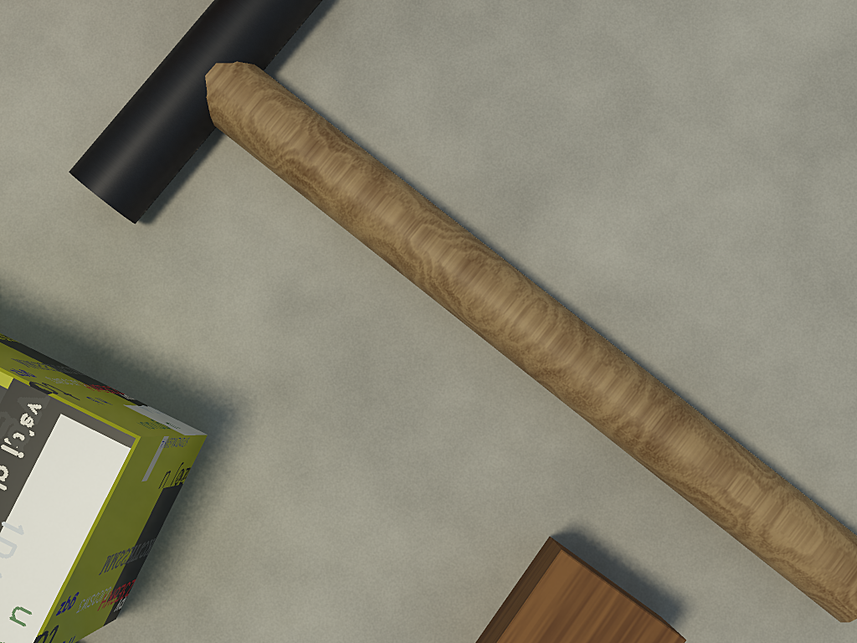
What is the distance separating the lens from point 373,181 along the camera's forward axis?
324mm

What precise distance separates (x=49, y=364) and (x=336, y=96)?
132 mm

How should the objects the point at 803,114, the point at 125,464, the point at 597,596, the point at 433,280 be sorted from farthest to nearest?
the point at 803,114 → the point at 433,280 → the point at 597,596 → the point at 125,464

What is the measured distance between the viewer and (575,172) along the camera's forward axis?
34.8 centimetres

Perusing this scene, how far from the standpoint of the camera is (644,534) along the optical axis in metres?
0.335

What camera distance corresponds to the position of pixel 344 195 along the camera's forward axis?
12.76 inches

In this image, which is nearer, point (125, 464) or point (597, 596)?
point (125, 464)

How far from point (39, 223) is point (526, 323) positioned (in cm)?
17.3

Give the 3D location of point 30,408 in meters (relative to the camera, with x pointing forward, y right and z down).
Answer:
(0.268, -0.106, 0.023)

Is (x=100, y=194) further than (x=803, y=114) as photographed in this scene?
No

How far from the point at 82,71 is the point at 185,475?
5.78 inches

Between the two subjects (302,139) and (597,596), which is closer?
(597,596)

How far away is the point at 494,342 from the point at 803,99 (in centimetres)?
13.9

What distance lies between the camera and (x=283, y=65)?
35.4 cm

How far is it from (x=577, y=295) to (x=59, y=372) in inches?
6.73

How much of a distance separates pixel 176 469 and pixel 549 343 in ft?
0.410

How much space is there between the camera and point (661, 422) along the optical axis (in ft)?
1.027

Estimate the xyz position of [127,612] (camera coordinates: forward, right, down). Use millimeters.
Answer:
(336, -100, 97)

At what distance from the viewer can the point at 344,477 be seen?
33.9 centimetres

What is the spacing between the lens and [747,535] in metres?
0.314

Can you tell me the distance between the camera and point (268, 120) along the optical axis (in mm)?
326

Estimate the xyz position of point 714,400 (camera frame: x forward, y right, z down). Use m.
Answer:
(0.339, 0.096, 0.027)

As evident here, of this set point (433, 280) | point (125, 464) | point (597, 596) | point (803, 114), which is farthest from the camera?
point (803, 114)
